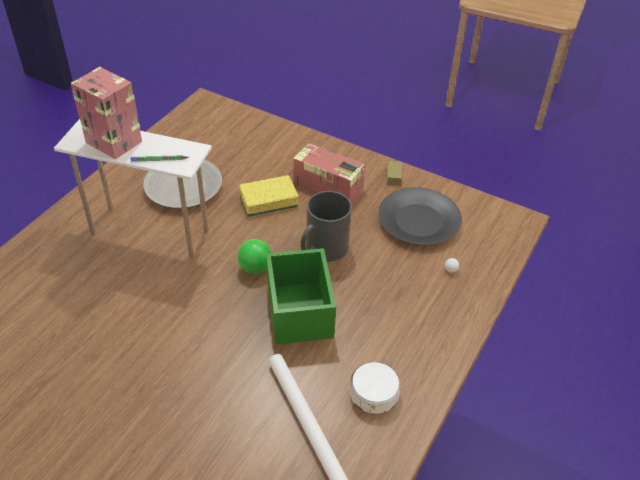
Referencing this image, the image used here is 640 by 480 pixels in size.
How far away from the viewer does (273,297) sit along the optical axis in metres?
1.286

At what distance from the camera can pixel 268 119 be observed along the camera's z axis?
1.803m

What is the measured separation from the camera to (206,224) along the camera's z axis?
150.4 cm

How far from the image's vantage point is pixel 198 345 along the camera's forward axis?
1.318m

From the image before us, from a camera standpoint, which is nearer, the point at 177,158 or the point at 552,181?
the point at 177,158

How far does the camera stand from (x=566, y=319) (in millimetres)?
2302

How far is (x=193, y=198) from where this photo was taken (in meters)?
1.588

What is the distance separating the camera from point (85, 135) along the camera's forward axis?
4.414ft

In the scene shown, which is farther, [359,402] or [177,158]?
[177,158]

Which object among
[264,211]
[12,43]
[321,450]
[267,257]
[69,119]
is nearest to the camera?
[321,450]

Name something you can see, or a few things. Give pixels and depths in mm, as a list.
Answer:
- box [328,171]: 1558 mm
- can [375,387]: 1223 mm

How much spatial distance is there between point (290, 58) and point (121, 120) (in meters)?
2.143

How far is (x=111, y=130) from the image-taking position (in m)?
1.288

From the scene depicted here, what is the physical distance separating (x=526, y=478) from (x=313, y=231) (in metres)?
0.980

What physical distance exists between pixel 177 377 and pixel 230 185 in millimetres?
508

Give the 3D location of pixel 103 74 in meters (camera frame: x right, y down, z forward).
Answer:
(-0.380, -0.291, 1.291)

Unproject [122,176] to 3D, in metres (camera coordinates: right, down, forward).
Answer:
(-0.441, -0.142, 1.640)

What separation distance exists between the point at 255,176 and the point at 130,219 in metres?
0.292
